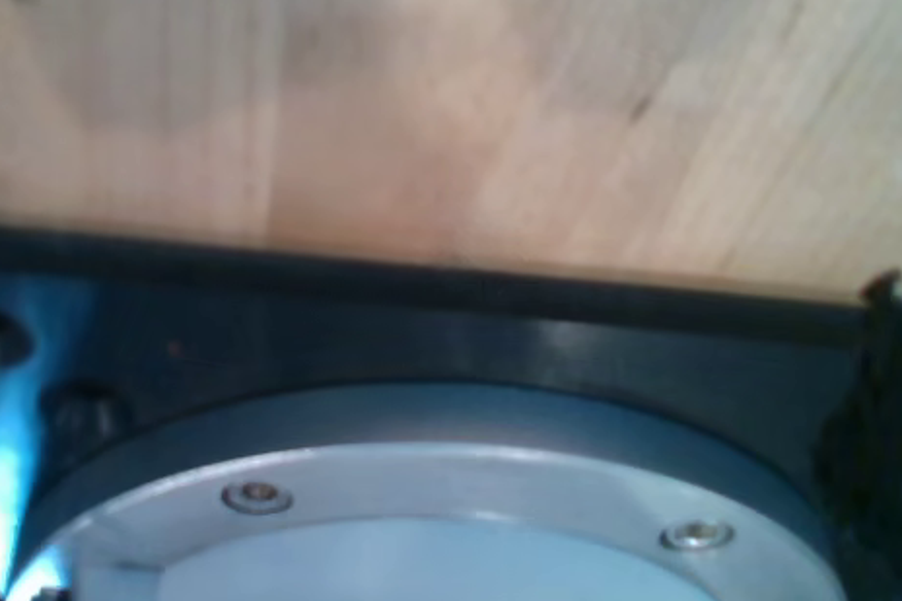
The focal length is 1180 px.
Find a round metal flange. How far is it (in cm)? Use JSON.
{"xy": [632, 483], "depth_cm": 13.7}
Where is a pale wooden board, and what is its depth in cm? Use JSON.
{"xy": [525, 32], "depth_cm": 11.0}
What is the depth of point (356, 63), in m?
0.113
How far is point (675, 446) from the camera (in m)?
0.136
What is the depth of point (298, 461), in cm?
13.6
